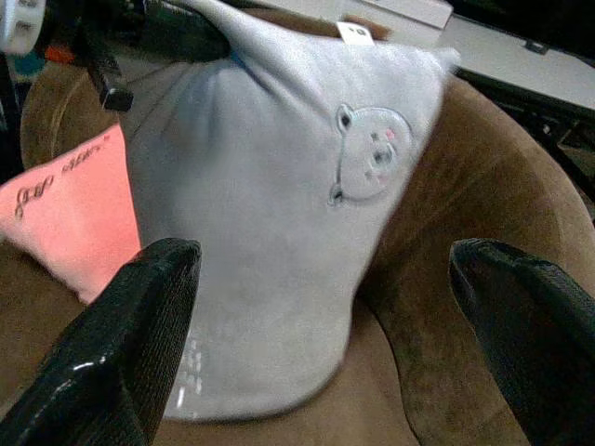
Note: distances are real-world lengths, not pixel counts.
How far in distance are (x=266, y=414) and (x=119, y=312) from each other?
429 millimetres

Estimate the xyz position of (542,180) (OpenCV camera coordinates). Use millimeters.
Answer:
(327, -52, 499)

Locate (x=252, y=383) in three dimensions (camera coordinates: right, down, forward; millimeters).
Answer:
(-46, 173, 401)

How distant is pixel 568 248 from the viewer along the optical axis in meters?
0.441

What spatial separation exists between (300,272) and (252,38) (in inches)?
8.09

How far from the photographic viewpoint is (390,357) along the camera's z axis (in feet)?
1.869

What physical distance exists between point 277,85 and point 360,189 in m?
0.117

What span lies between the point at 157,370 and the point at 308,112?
24.5 centimetres

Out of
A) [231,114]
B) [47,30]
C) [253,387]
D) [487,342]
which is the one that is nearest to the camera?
[487,342]

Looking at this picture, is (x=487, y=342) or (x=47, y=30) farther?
(x=47, y=30)

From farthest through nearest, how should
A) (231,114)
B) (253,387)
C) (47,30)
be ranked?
1. (253,387)
2. (231,114)
3. (47,30)

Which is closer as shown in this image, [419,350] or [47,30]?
[47,30]

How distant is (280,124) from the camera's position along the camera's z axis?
28.5 cm

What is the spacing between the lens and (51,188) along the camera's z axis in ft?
1.530

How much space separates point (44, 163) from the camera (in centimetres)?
53.0

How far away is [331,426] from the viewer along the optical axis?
1.496 ft

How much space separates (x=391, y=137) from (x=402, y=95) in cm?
3.6

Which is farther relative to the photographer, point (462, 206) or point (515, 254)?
point (462, 206)

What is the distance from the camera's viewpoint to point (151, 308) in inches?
2.57

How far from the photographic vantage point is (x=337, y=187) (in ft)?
1.072

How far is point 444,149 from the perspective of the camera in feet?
1.846

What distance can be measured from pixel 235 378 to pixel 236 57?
1.013ft

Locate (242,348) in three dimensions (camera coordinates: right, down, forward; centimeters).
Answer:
(-5.4, 13.0, 38.2)
